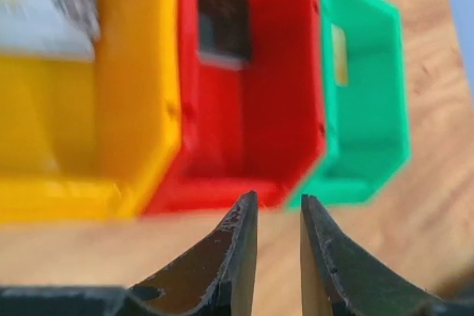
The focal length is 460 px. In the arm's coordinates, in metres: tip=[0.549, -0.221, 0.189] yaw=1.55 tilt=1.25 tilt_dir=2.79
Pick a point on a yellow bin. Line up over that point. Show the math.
Yellow bin: pixel (12, 140)
Spot straight below the gripper: (100, 220)
Error right in the picture ≈ -0.040 m
Error up in the picture ≈ 0.041 m
Picture right, in the arm's axes = (cos(yaw), sin(yaw)) = (cos(1.55), sin(1.55)) = (0.021, 1.000)
Picture up, in the arm's axes = (-sin(yaw), cos(yaw)) = (-1.000, 0.021)
Move = error right × picture right + error up × picture up = -0.040 × (0.021, 1.000) + 0.041 × (-1.000, 0.021) = (-0.042, -0.039) m
New position = tip + move = (0.549, -0.221) + (-0.042, -0.039) = (0.507, -0.260) m
Length of the move = √((-0.042)² + (-0.039)²) = 0.057 m
Lined up to begin with (within 0.02 m)? 0.057 ≥ 0.02, so no
